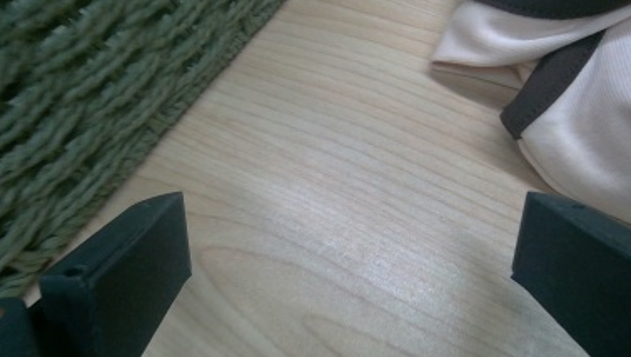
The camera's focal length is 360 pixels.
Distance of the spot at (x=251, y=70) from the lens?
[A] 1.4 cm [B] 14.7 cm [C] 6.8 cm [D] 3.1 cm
B
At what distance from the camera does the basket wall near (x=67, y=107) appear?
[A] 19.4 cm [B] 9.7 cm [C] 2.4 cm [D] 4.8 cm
B
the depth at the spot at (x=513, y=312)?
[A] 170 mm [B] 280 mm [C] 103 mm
C
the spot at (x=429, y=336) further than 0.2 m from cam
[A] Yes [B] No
B
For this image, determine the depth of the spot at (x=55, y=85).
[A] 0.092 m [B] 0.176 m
A
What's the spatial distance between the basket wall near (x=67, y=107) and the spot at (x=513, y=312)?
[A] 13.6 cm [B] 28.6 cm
A
